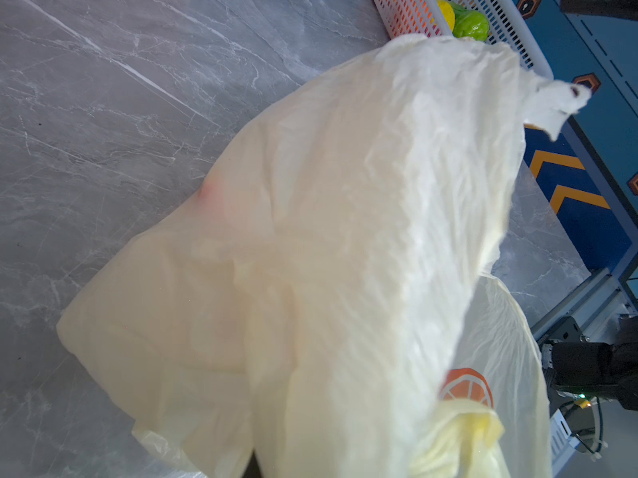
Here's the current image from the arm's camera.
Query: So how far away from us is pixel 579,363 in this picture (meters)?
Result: Approximately 0.383 m
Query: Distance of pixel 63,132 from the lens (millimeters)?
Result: Approximately 236 mm
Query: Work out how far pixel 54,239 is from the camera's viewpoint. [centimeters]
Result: Approximately 21.0 cm
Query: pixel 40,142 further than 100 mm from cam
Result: Yes
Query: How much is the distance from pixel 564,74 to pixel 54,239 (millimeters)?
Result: Approximately 863 mm
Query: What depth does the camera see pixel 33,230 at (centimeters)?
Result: Approximately 20.5 cm
